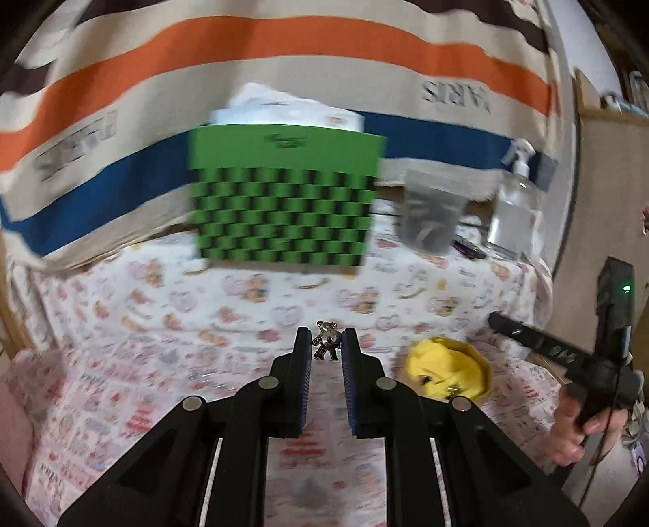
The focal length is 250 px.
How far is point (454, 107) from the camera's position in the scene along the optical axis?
0.268 m

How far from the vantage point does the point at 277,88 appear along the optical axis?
251 mm

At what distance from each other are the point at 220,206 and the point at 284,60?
8.36 inches

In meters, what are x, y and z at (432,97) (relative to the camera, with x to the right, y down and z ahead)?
(0.163, -0.259, 0.279)

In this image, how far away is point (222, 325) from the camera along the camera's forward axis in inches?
11.30

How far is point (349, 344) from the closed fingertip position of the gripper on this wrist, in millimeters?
27

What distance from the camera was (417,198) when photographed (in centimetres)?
28.8

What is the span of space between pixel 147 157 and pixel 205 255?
0.133 meters

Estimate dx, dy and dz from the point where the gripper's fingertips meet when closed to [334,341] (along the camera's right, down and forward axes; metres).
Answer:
(0.006, 0.003, -0.001)

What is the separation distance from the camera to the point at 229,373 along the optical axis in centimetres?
26.5

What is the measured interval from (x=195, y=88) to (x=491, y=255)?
47.1 centimetres

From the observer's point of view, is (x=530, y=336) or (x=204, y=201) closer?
(x=530, y=336)

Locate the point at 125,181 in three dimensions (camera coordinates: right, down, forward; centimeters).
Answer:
(-21.5, -9.8, 19.6)

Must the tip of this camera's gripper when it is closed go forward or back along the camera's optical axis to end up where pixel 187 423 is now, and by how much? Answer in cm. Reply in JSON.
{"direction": "back", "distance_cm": 7.8}

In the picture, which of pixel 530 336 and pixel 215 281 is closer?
pixel 530 336

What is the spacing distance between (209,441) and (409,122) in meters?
0.392

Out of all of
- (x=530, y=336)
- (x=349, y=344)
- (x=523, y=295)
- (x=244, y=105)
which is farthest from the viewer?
(x=523, y=295)

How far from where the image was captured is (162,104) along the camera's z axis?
0.176 metres

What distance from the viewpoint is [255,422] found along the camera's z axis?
57 millimetres

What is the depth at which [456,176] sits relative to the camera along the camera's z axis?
319 mm

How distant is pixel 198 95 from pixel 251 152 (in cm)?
12.2

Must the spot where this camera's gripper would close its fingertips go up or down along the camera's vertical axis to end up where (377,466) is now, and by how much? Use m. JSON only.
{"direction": "down", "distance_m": 0.150}

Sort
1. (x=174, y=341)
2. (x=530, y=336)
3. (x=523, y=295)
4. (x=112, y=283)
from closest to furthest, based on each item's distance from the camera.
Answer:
(x=530, y=336)
(x=112, y=283)
(x=174, y=341)
(x=523, y=295)

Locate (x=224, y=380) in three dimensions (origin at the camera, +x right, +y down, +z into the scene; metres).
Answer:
(-0.115, 0.128, 0.253)

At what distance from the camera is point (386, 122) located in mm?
291

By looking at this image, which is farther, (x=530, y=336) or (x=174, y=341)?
(x=174, y=341)

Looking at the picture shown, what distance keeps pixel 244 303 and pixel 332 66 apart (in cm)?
31.7
